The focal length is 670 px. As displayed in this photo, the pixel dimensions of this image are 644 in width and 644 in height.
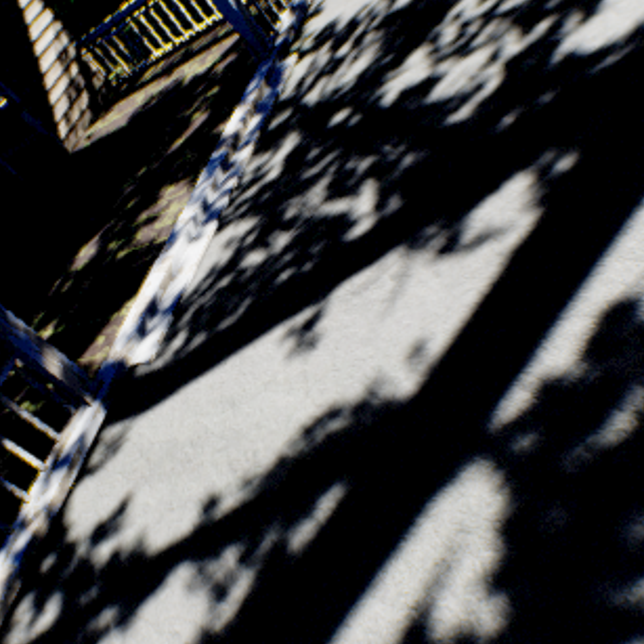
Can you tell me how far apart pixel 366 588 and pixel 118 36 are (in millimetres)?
16589

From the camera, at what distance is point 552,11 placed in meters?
5.63

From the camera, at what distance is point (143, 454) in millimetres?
4886

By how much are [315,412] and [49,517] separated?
2.26m

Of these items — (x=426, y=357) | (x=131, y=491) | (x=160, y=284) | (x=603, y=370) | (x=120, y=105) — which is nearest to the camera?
(x=603, y=370)

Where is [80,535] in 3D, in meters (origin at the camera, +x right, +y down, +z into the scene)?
(-1.77, 1.55, 4.68)

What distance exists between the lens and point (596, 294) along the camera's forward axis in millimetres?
3700

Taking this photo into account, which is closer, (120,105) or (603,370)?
(603,370)

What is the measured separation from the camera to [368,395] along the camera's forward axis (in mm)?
4081

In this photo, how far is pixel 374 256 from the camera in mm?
4882

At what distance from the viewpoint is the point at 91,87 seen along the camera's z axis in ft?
39.4

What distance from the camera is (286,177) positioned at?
21.0 feet

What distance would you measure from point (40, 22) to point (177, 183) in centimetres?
628

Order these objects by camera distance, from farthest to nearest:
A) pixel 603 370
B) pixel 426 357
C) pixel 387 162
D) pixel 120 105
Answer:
1. pixel 120 105
2. pixel 387 162
3. pixel 426 357
4. pixel 603 370

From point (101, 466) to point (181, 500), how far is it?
107cm

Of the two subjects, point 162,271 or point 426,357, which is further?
point 162,271

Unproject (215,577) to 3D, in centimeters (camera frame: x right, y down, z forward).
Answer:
(-63, 146, 381)

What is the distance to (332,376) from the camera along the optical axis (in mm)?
4340

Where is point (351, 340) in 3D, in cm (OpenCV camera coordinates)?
(15, 12, 446)

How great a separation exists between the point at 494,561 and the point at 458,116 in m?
3.53

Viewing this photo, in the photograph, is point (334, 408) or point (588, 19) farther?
point (588, 19)

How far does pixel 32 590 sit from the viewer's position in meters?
4.59

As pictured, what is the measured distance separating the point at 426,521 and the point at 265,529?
3.18 ft
